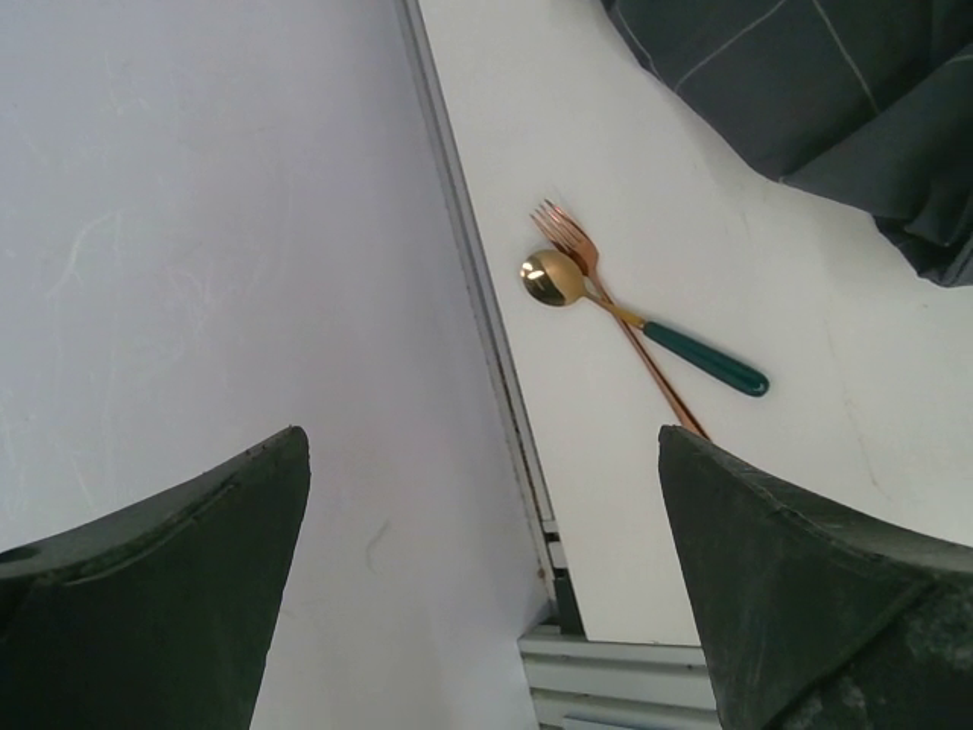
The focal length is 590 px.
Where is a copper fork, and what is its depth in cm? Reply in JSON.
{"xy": [555, 224], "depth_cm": 43.5}
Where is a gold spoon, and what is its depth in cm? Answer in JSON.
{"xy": [552, 277], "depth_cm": 41.3}
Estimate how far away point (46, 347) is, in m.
0.306
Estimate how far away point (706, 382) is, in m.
0.374
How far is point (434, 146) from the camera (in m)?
0.554
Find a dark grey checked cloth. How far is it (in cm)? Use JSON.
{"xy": [843, 98], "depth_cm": 29.3}
